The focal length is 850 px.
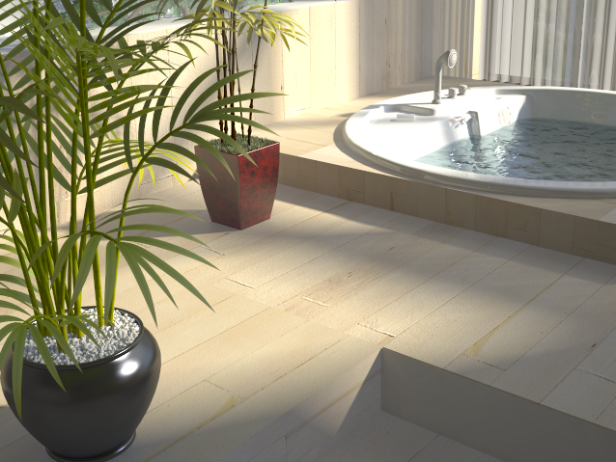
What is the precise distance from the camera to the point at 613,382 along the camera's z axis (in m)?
1.88

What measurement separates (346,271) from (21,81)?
1.17 meters

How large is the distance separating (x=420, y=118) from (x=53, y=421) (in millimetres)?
2460

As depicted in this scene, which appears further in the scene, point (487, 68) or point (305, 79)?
point (487, 68)

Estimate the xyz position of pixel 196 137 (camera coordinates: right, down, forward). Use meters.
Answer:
(-0.20, -0.17, 1.50)

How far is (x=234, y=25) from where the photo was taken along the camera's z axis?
2.67 meters

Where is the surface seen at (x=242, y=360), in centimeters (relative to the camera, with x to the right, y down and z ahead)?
(-15, 30, 201)

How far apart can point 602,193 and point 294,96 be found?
153 cm

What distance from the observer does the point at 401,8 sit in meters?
4.20

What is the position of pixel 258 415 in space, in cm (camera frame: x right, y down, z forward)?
(-10, 38, 180)

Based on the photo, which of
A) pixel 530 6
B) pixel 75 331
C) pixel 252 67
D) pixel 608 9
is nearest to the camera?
pixel 75 331

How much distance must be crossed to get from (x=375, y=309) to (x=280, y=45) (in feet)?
5.53

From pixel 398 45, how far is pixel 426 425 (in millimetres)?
2627

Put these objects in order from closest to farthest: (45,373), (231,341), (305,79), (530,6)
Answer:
(45,373) < (231,341) < (305,79) < (530,6)

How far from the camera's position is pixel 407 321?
2.17 metres

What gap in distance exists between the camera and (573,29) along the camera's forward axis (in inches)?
176

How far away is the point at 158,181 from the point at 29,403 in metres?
1.75

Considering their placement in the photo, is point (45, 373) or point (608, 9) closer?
point (45, 373)

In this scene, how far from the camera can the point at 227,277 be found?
2.46 m

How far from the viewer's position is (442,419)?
1.99 metres

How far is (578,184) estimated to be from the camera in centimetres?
267

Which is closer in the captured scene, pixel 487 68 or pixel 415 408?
pixel 415 408

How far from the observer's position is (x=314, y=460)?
193cm
